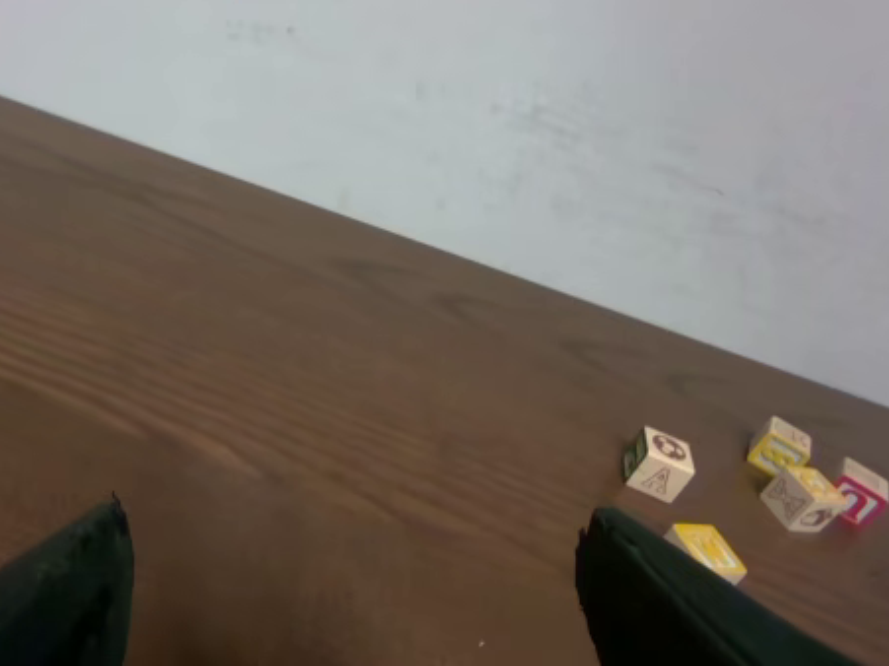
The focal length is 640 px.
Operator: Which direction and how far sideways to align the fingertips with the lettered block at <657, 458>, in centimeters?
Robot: 18.1 cm right to line up with the lettered block at <657, 458>.
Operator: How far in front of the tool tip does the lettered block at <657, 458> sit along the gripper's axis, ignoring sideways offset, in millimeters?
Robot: Looks like 237 mm.
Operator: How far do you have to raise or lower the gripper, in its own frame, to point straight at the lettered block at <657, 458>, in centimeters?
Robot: The TCP, moving up or down in gripper coordinates to center on the lettered block at <657, 458>, needs to go 17.6 cm down.
